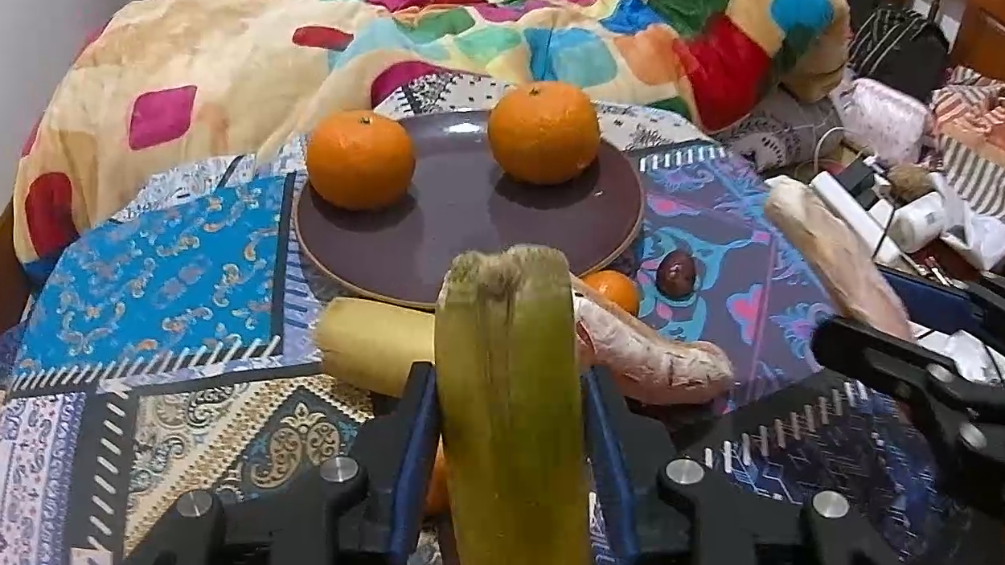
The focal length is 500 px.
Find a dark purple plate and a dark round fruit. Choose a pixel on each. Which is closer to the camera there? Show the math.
Dark purple plate: pixel (465, 225), depth ≈ 27.1 cm
Dark round fruit: pixel (676, 272), depth ≈ 23.9 cm
Depths: 23.9 < 27.1
Answer: dark round fruit
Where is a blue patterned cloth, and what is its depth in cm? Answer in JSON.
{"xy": [152, 281], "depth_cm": 23.4}
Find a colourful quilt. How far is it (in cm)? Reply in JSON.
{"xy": [554, 40], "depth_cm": 61.3}
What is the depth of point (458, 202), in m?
0.287
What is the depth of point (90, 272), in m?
0.235
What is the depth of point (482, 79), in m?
0.486
